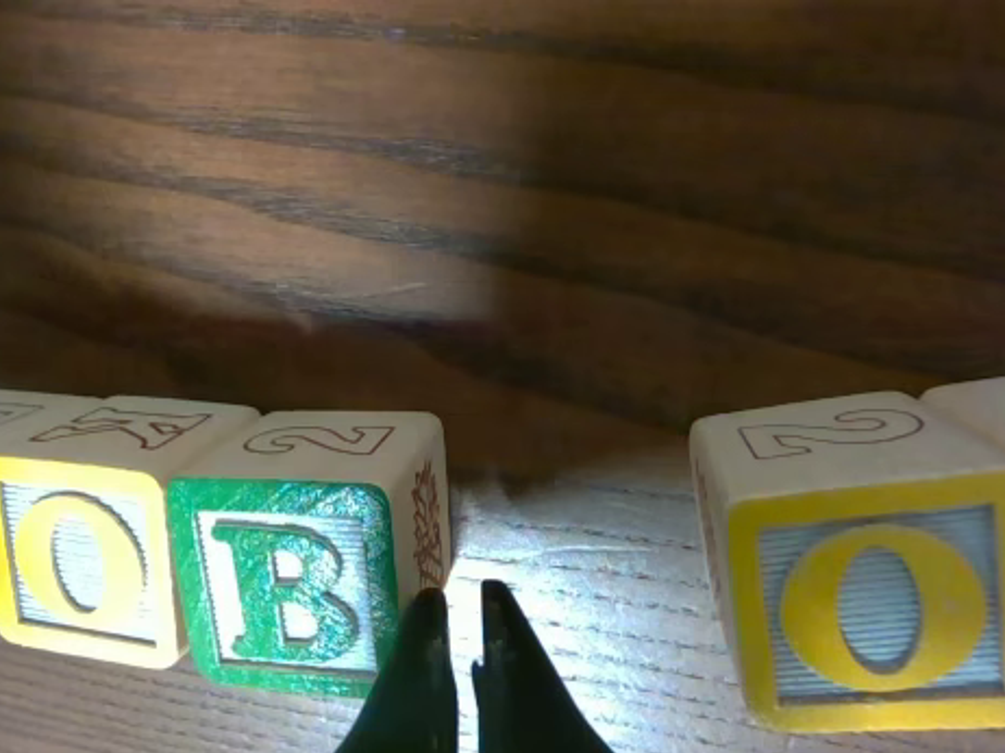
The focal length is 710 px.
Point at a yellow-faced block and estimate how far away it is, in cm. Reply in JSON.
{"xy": [873, 514], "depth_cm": 7.2}
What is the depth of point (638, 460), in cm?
10.6
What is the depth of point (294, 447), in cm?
9.7
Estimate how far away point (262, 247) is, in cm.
11.0
